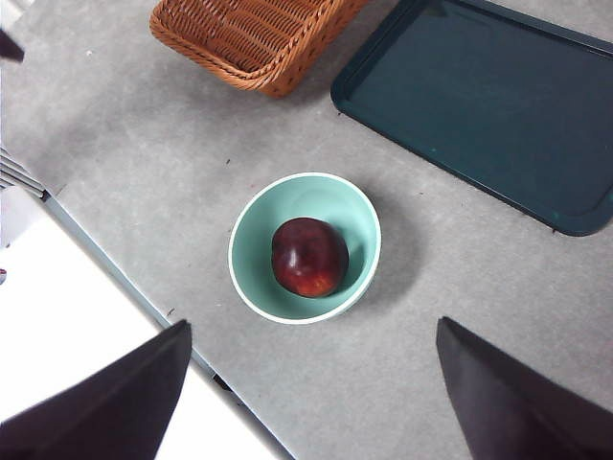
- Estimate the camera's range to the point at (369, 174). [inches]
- 15.4in
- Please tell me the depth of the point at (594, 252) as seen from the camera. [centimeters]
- 31.3cm
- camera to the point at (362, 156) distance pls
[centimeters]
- 39.9cm
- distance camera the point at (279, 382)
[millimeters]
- 347mm
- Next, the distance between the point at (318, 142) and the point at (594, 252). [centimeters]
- 24.6cm
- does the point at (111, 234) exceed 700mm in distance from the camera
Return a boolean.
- False
